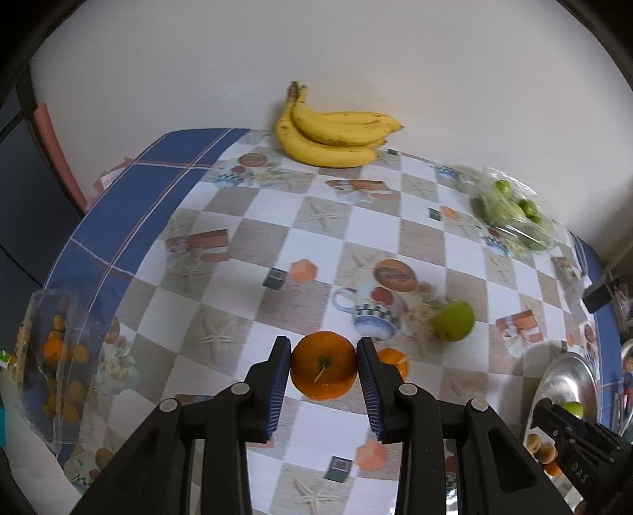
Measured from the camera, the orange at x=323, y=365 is 108 mm away.
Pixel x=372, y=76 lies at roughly 302 mm from the camera.
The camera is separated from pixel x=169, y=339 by 217 mm.
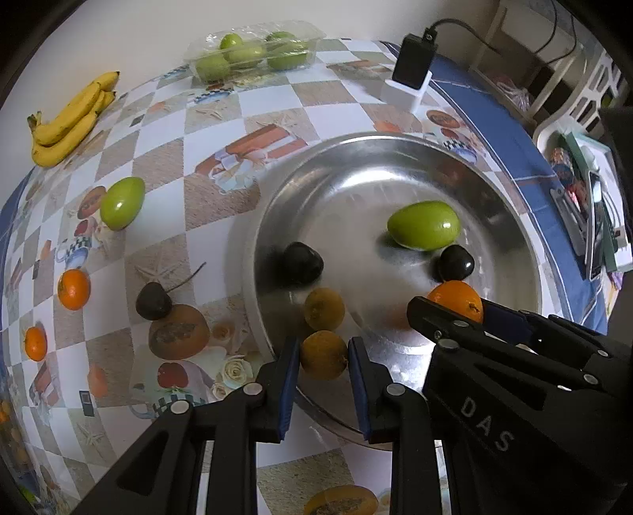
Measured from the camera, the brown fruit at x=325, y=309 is 142 mm away.
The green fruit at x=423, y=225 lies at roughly 151 mm from the camera.
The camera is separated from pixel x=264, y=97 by 220 mm.
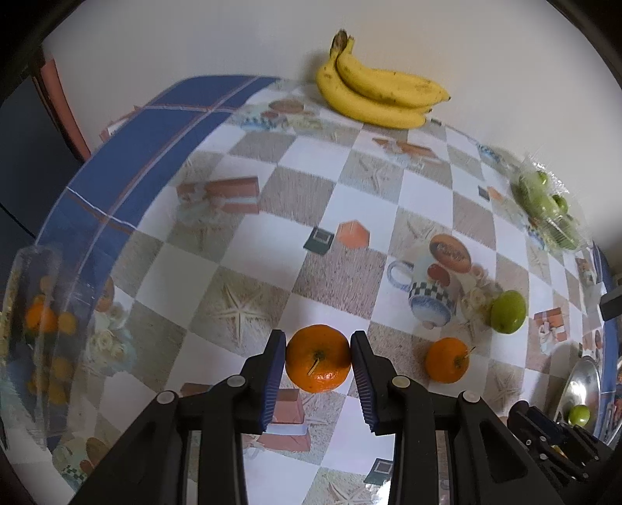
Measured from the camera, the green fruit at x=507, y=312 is 163 mm away.
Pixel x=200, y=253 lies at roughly 193 mm from the camera.
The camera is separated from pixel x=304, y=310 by 183 mm.
